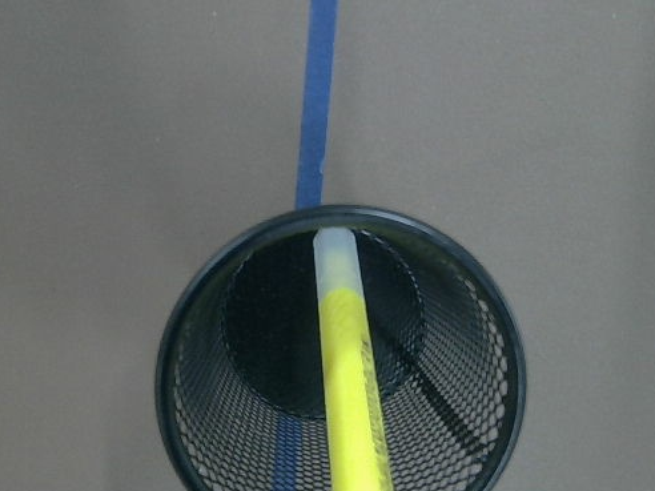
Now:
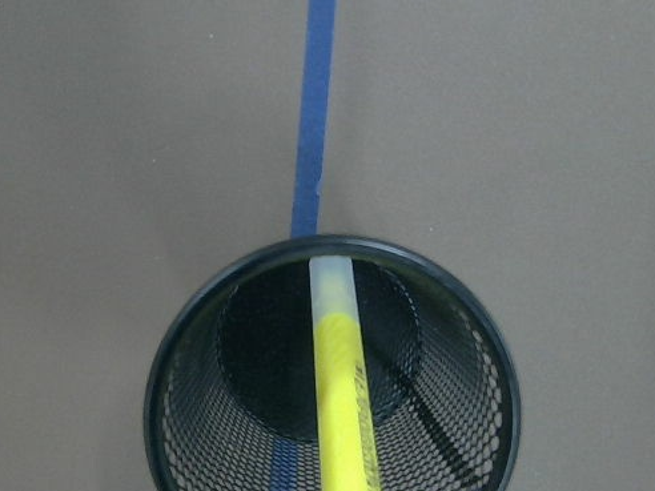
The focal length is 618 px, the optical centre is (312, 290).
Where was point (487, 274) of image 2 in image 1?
[490, 252]
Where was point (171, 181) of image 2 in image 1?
[174, 160]
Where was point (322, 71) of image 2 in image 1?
[325, 49]
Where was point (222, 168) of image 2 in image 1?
[226, 147]
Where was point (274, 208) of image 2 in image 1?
[278, 186]
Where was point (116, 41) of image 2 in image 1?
[119, 20]
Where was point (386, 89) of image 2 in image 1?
[389, 67]
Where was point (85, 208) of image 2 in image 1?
[89, 187]
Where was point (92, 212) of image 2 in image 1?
[96, 191]
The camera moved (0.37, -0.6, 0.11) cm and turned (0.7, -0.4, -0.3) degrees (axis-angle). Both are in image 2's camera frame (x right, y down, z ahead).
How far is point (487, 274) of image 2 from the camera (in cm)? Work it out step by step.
Match in image 1: (490, 252)
Lens distortion: small
With the camera's turn undone = (490, 252) rotated by (-0.7, 0.4, 0.3) degrees = (495, 260)
Parallax in y = 260 − 274 = -14 px
Pixels from centre = 260 − 290 = -30 px
Depth = (focal length × move down − pixels from centre × move ahead) ÷ parallax = (618 × (-0.6) − (-30) × 0.11) ÷ (-14) = (-370.8 − (-3.3)) ÷ (-14) = -367.5 ÷ (-14) = 26.2 cm
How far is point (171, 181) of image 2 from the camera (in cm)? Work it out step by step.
Match in image 1: (174, 160)
Lens distortion: small
With the camera's turn undone = (174, 160) rotated by (-0.7, 0.4, 0.3) degrees = (180, 167)
Parallax in y = 167 − 181 = -14 px
Pixels from centre = 167 − 290 = -123 px
Depth = (focal length × move down − pixels from centre × move ahead) ÷ parallax = (618 × (-0.6) − (-123) × 0.11) ÷ (-14) = (-370.8 − (-13.53)) ÷ (-14) = -357.27 ÷ (-14) = 25.5 cm
